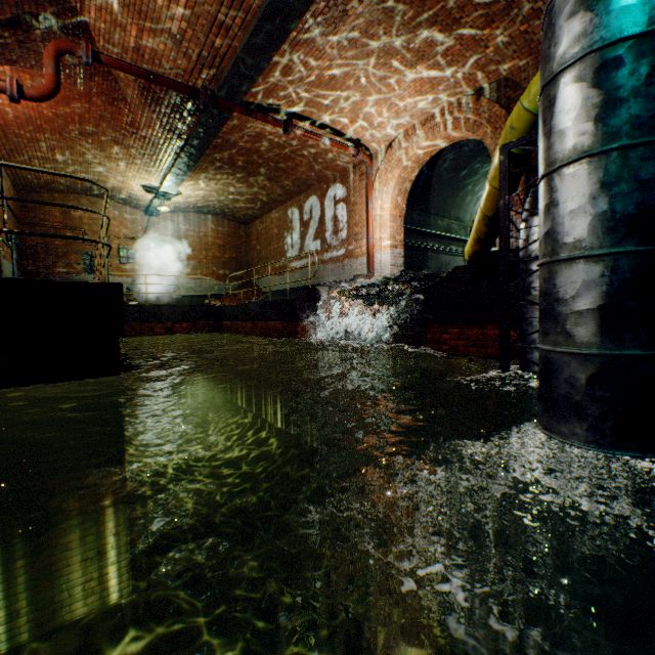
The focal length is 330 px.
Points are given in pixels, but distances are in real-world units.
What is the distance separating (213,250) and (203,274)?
1424 mm

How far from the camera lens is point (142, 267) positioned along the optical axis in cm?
1522

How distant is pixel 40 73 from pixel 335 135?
22.1ft

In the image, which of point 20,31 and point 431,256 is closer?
point 20,31

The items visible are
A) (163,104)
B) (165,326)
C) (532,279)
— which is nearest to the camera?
(532,279)

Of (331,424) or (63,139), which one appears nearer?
(331,424)

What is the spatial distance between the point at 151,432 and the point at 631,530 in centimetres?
1396

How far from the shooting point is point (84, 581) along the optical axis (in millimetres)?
4188

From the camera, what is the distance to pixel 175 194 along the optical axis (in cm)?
1320

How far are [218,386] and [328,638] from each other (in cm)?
1179

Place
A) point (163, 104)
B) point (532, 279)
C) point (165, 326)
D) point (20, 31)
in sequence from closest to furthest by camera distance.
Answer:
point (532, 279) < point (20, 31) < point (163, 104) < point (165, 326)

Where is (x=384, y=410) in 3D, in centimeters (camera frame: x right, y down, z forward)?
(128, 188, 737)

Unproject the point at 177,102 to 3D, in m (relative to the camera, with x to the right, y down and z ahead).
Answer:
(-3.51, -5.27, 7.68)

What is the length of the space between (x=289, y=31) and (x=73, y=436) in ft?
22.9

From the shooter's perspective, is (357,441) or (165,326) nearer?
(357,441)

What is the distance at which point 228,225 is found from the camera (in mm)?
17578

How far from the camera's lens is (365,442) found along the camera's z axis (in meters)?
7.91

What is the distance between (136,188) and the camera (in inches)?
504

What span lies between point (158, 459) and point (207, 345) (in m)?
5.61

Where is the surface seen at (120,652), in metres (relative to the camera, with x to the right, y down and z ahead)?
(-2.56, 4.01, 4.04)

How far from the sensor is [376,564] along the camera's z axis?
5742 millimetres

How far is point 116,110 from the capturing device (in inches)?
323

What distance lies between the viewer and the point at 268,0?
4992mm
